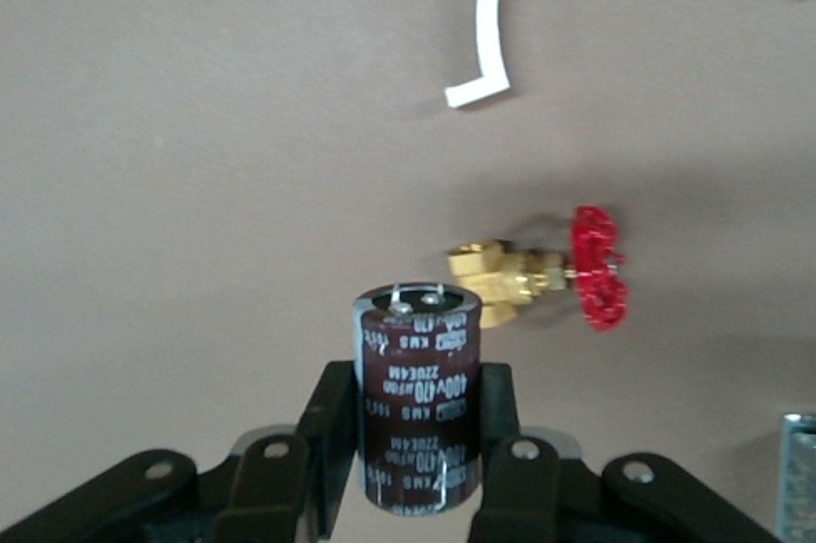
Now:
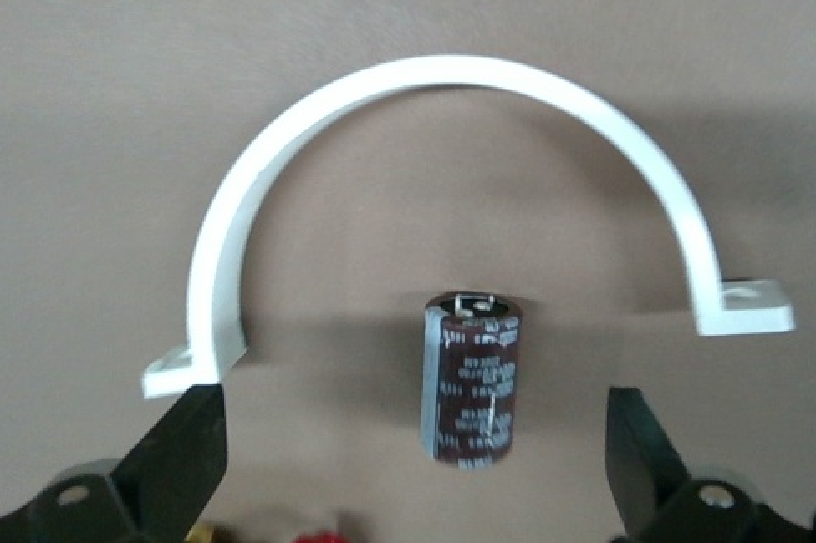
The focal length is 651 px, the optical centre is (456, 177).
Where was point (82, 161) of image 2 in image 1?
out of view
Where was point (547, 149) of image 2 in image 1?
out of view
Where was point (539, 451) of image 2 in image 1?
[744, 127]
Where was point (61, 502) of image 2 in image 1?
on the gripper
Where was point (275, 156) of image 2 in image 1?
out of view
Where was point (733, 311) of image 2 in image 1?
out of view
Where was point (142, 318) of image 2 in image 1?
[422, 79]
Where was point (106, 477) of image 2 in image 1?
on the gripper
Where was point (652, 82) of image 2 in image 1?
out of view
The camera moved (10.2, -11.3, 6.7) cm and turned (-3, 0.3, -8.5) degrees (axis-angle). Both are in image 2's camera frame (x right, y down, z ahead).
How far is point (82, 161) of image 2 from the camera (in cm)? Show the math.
Same point in image 1: out of view, so can't triangulate
Estimated depth ≈ 22.3 cm
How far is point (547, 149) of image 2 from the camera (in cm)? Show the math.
Same point in image 1: out of view, so can't triangulate
Estimated depth ≈ 20.7 cm
